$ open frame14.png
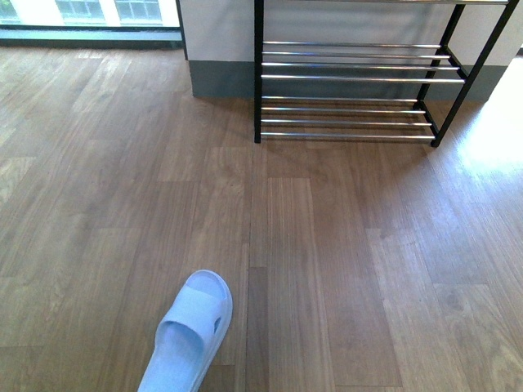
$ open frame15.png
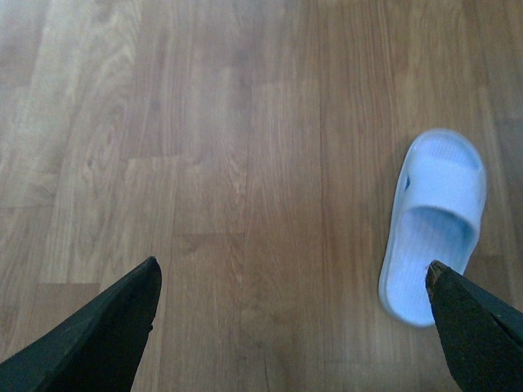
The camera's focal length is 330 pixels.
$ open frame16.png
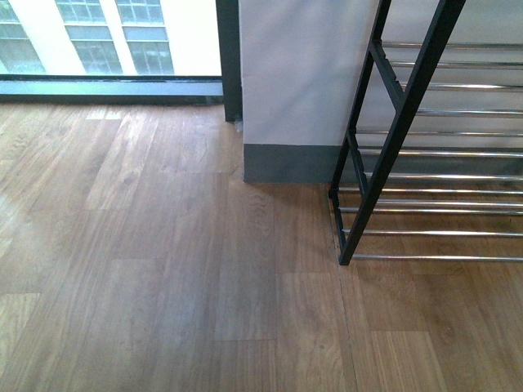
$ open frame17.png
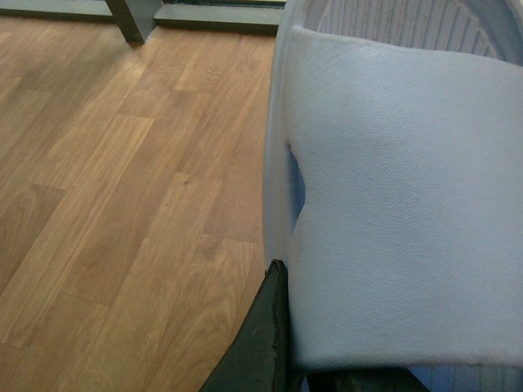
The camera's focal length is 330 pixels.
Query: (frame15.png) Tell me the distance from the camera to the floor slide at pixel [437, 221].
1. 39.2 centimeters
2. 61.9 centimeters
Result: 1
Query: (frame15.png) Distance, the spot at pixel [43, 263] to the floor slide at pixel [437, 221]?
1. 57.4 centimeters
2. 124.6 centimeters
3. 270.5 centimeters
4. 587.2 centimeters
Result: 1
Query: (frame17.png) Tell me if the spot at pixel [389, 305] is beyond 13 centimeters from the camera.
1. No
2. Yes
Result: 1
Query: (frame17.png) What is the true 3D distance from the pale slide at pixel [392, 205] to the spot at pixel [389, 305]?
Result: 1.9 centimeters
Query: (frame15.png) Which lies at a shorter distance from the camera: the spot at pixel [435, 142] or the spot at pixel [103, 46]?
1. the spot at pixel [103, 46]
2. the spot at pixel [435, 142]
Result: 2
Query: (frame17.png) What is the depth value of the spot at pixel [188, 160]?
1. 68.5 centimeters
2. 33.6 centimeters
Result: 1
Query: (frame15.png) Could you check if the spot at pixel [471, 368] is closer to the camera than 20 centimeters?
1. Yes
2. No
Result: 1
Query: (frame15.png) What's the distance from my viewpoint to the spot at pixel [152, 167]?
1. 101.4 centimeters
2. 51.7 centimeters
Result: 2
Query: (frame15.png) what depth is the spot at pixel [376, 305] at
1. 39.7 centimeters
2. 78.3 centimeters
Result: 1
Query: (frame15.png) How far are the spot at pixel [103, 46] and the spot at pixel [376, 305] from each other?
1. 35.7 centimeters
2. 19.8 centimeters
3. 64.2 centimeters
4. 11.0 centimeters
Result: 3
